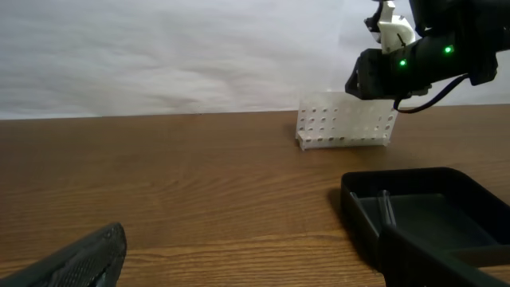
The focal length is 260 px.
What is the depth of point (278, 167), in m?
0.441
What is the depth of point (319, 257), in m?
0.288
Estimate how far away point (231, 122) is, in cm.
58.9
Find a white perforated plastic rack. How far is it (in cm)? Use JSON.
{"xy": [343, 120], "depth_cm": 47.7}
